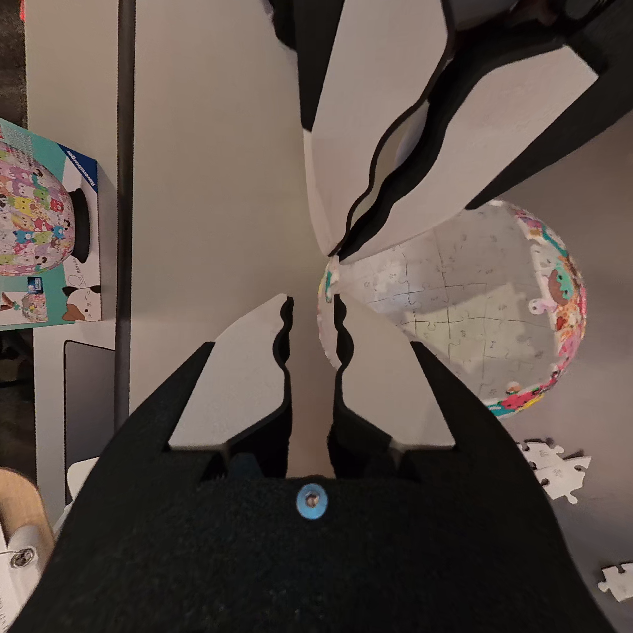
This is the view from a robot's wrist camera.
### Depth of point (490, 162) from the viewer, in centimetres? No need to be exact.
about 8 centimetres

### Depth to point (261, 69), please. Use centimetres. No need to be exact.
about 25 centimetres

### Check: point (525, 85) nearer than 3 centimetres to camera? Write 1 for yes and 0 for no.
0

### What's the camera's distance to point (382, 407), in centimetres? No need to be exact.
about 7 centimetres

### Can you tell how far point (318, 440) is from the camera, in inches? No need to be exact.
about 10 inches

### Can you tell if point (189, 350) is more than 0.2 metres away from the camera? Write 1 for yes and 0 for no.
1

